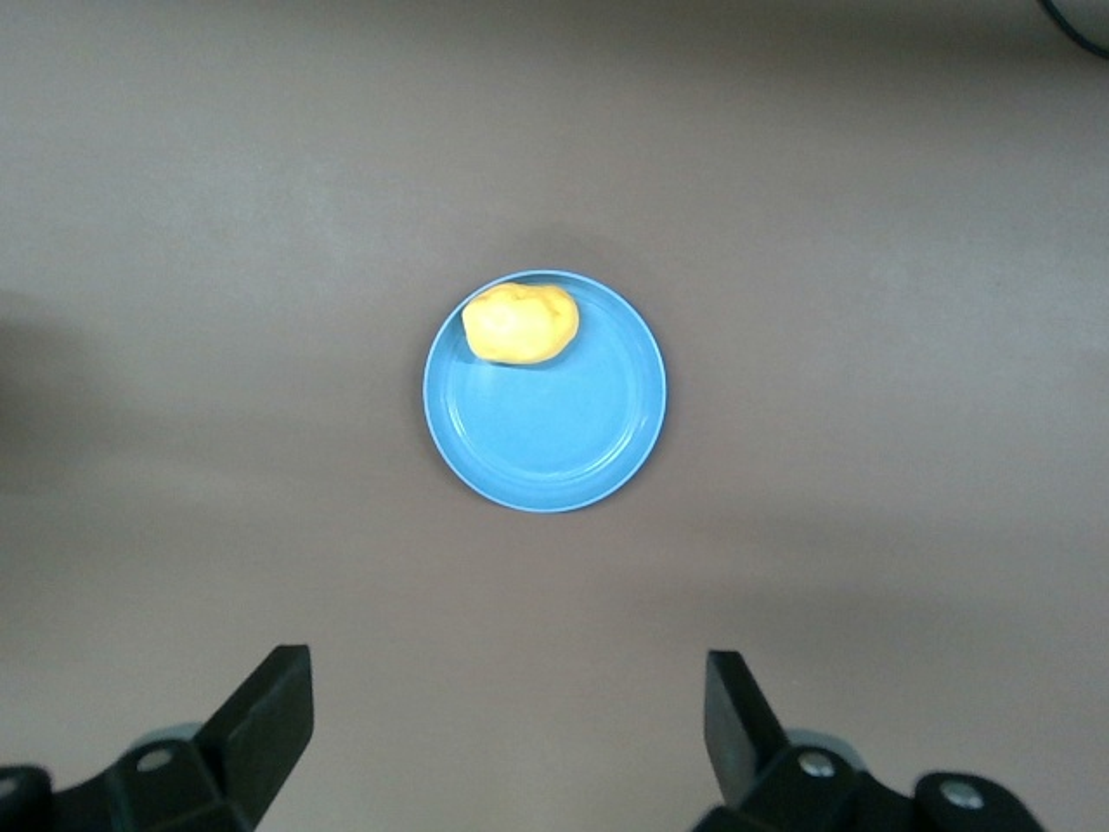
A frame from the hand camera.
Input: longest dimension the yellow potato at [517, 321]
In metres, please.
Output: 0.089 m
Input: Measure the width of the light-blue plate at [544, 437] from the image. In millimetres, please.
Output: 200 mm
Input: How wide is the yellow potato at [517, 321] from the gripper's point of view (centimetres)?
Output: 6.0 cm
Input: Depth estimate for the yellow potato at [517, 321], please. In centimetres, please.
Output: 51.0 cm
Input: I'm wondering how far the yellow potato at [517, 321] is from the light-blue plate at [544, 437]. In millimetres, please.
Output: 108 mm
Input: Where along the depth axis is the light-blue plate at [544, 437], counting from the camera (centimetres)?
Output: 56.7 cm
